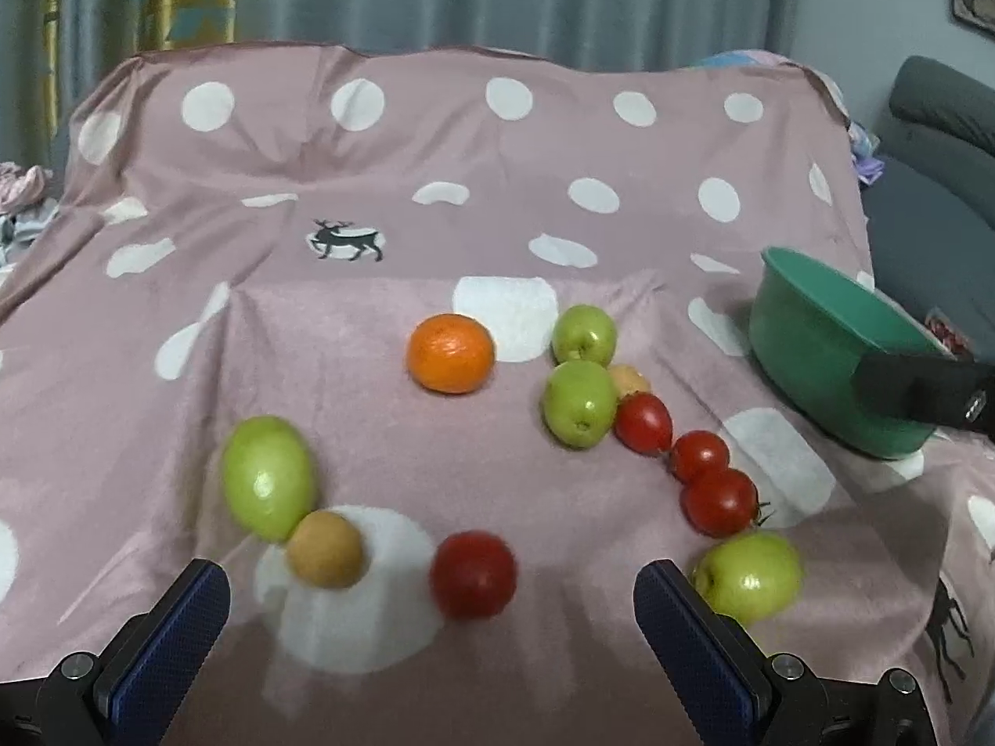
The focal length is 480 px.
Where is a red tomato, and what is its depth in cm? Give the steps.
Pixel: (473, 578)
Edges: (430, 574), (517, 574)
Apparent size = 517 - 430 = 87 px
True size ≈ 2.8 cm
Distance = focal length * true size / apparent size = 480 * 2.8 / 87 = 15.4 cm
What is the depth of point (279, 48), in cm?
44.6
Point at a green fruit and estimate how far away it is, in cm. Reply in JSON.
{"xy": [268, 466], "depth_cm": 15.7}
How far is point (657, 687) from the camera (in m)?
0.131
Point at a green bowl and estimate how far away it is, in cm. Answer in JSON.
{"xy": [816, 320], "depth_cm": 22.6}
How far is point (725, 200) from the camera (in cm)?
53.9
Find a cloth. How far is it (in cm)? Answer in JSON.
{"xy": [255, 232], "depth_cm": 39.0}
